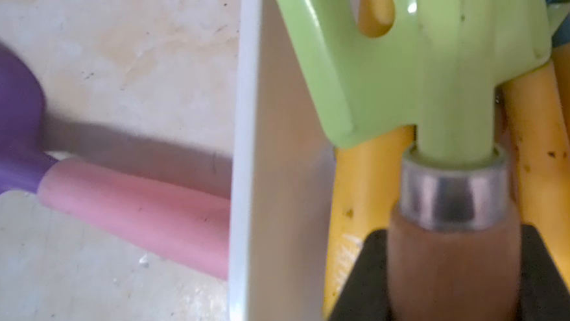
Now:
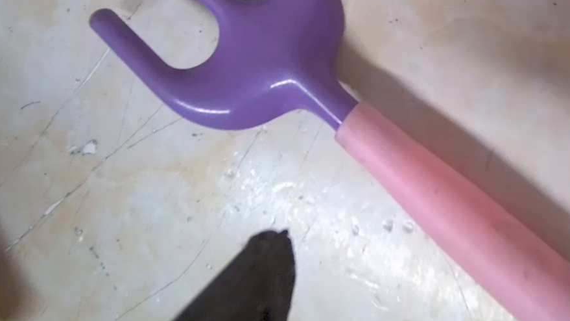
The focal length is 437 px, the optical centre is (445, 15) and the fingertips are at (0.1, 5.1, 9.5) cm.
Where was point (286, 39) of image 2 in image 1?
out of view
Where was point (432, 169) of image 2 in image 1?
[140, 192]
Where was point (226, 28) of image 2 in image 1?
out of view
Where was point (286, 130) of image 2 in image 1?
[21, 218]
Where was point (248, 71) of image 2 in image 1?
out of view
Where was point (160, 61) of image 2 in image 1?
out of view
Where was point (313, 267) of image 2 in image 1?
out of view
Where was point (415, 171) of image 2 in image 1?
[118, 200]
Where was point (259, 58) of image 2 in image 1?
out of view
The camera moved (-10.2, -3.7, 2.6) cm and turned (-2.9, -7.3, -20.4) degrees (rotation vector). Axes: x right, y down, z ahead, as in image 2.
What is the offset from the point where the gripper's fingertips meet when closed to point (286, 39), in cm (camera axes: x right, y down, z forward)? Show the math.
Match in image 1: out of view, so can't triangulate
Depth by eye: about 15.8 cm
Right of the camera = (x - centre x) * depth / focal length = (286 - 445) * 15.8 / 437 = -5.7 cm
Down from the camera = (y - centre y) * depth / focal length = (39 - 15) * 15.8 / 437 = 0.9 cm
Offset = (right, down, depth) - fingertips = (-5.7, 0.9, 15.8) - (0.1, 5.1, 9.5) = (-5.8, -4.2, 6.3) cm
Is that point where the fingertips would close? no
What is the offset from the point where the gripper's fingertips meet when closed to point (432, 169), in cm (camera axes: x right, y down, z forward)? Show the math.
Match in image 1: (140, 192)
Lens distortion: small
Without the rotation = (140, 192) rotated by (2.9, 7.3, 20.4) degrees = (185, 58)
Shift in x = 185 - 432 = -247 px
Pixels from centre = 185 - 445 = -260 px
Depth = (focal length * move right - pixels from centre * move ahead) / shift = (437 * (-10.2) - (-260) * 2.6) / (-247) = (-4457.4 - (-676)) / (-247) = -3781.4 / (-247) = 15.3 cm
Right of the camera: about -0.5 cm
Down from the camera: about 5.1 cm
Offset = (right, down, depth) - fingertips = (-0.5, 5.1, 15.3) - (0.1, 5.1, 9.5) = (-0.6, 0.0, 5.8) cm
Is that point where the fingertips would close? no
